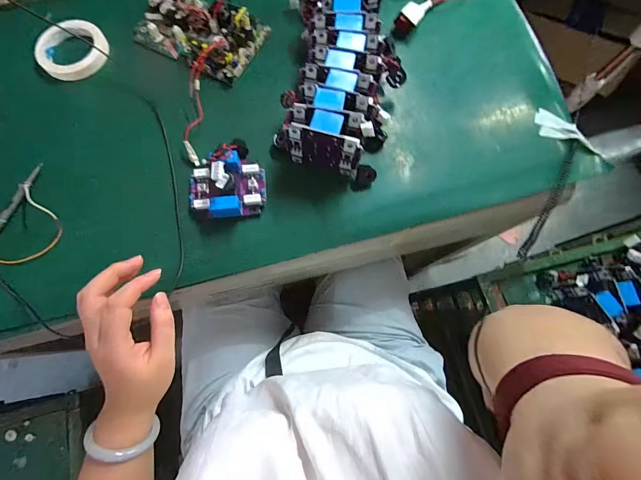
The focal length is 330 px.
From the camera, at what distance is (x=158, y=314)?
0.291 meters

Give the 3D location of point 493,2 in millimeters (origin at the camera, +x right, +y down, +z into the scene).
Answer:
(284, -395, 542)

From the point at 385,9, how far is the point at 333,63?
0.212 meters

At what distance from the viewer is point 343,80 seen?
1.321 ft

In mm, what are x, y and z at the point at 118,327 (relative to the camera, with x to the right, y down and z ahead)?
(-167, 71, 260)

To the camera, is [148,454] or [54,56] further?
[54,56]

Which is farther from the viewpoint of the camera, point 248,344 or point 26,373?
point 26,373

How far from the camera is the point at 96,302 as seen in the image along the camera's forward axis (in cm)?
25.9

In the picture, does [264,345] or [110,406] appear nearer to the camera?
[110,406]

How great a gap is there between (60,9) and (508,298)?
950 mm

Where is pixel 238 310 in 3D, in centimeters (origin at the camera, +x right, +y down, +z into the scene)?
(-14.4, 12.1, 56.0)

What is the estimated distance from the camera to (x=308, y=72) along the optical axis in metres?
0.409

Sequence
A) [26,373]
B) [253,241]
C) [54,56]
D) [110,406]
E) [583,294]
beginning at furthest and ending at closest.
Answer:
1. [26,373]
2. [583,294]
3. [54,56]
4. [253,241]
5. [110,406]

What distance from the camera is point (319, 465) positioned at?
247 millimetres

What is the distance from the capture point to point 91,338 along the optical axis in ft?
0.857

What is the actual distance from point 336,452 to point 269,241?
25.1 centimetres

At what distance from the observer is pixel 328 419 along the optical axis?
0.903 feet

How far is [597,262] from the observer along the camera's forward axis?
0.643 meters

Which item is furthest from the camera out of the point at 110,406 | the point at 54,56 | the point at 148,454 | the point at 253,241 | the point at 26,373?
the point at 26,373

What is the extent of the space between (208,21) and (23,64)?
12.22 inches

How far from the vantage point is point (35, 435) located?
1.795 ft

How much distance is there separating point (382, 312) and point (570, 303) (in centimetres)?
33.3

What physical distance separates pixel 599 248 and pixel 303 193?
62.8cm
